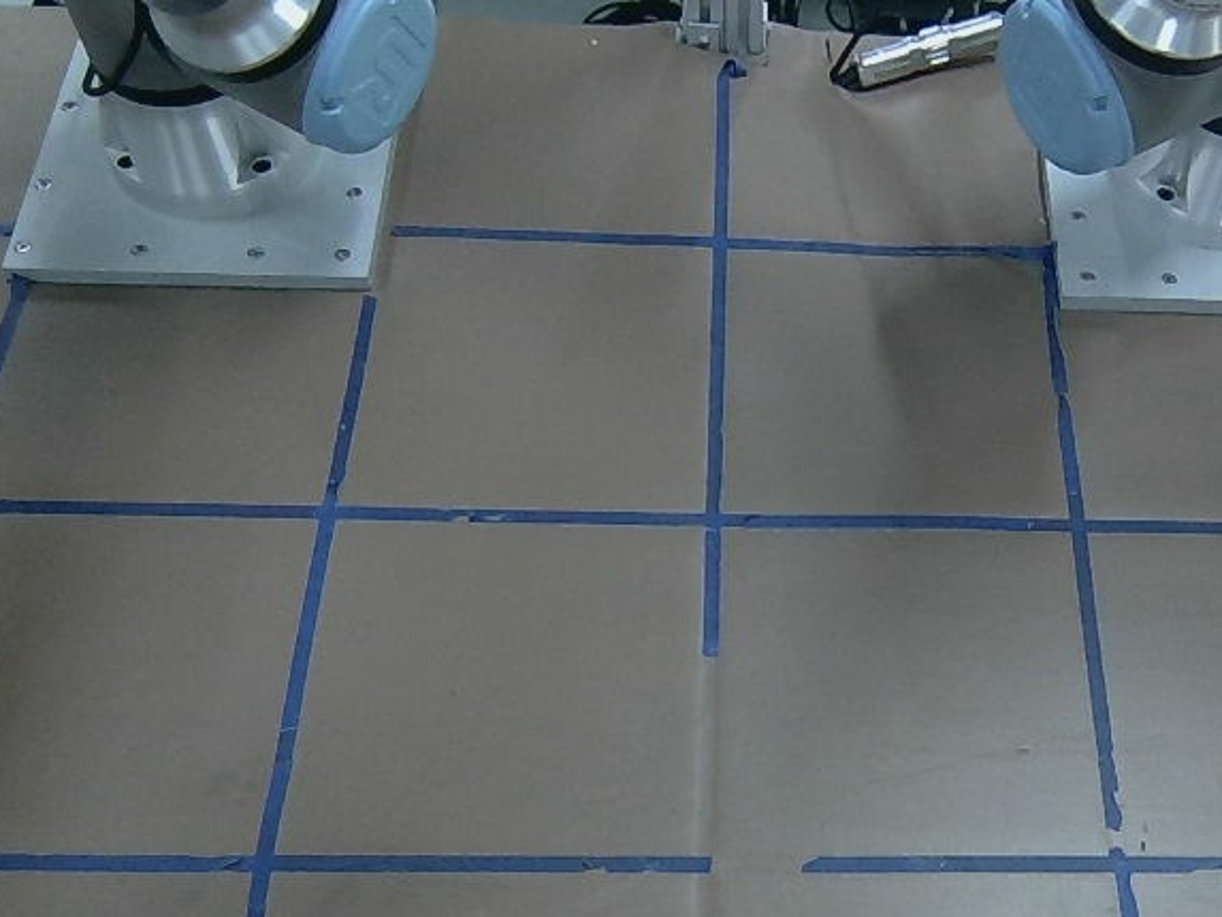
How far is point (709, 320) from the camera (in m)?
1.047
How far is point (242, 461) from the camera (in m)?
0.981
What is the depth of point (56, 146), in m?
1.095
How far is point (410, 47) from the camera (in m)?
0.916
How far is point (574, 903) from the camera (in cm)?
83.7
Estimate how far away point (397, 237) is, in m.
1.079
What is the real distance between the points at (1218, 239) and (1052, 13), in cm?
26.6
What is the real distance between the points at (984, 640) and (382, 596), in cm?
38.0
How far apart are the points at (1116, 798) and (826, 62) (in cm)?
65.6
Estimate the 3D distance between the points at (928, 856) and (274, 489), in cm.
48.5
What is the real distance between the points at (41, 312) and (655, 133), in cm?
46.0
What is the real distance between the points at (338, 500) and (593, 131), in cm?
37.8
